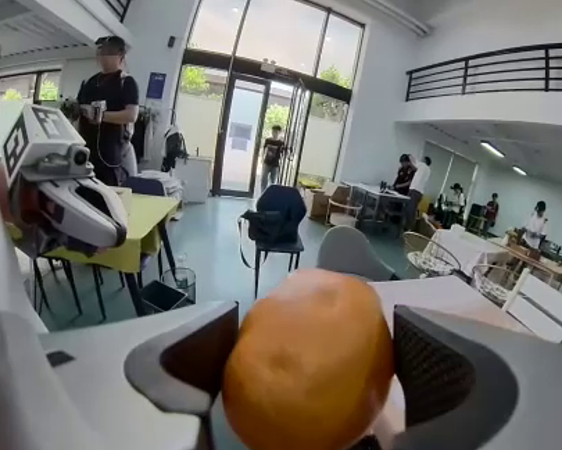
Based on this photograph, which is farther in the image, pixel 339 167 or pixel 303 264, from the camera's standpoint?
pixel 339 167

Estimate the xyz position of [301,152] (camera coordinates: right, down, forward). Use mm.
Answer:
(412, -1535, 4238)

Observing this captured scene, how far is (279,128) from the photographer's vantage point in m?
3.98

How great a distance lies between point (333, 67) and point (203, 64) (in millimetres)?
2649

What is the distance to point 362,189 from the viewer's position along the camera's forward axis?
3535mm

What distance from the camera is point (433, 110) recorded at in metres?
3.02

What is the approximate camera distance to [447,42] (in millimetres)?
2537

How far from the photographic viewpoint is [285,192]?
1.82 m

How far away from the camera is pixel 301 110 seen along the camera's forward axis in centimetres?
393.2

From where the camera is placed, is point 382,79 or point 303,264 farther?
point 382,79

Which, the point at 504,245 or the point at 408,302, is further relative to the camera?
the point at 504,245

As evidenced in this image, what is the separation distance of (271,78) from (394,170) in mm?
3470

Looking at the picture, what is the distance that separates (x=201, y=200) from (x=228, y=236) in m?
1.38

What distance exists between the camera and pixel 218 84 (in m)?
3.48

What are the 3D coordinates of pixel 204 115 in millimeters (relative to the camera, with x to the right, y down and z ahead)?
(-1497, -2012, 3643)

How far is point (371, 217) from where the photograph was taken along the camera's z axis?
3450 millimetres

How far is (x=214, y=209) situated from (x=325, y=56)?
382.7 cm
